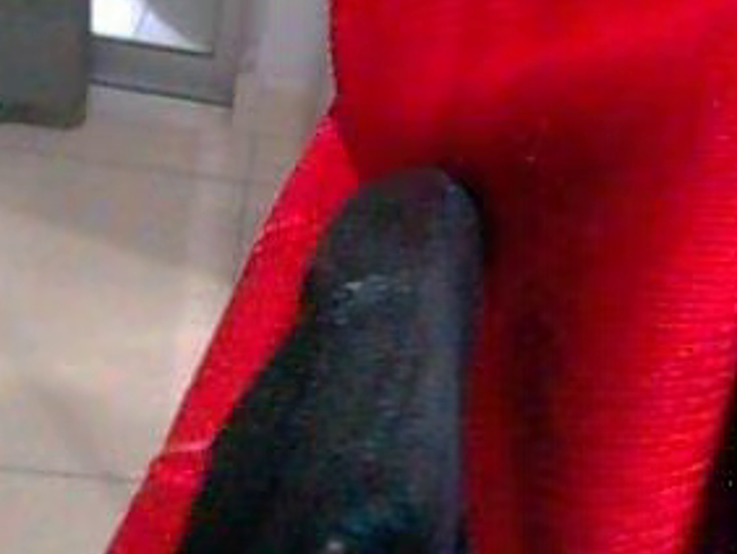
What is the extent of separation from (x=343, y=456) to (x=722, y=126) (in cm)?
3.1

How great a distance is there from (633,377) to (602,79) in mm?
26

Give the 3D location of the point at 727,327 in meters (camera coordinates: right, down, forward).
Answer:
(0.022, 0.003, 0.065)

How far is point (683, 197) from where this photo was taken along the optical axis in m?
0.067

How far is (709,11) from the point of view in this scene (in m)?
0.078

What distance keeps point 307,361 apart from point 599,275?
0.021 metres

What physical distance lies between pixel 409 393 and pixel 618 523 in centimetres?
1.6

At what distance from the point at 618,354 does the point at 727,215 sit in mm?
11

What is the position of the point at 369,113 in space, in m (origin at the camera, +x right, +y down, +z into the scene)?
(0.000, -0.016, 0.102)

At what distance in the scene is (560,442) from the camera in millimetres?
71

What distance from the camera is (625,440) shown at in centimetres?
6.7

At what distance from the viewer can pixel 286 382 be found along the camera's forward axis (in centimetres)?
6.7

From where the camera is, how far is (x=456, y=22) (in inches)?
3.76

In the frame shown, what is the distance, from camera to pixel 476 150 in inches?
3.63

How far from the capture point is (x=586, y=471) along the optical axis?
0.069 meters

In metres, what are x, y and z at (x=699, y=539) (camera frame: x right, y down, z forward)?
(0.021, 0.017, 0.068)

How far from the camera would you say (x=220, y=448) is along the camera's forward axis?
6.7 cm

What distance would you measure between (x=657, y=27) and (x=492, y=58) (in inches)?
0.66
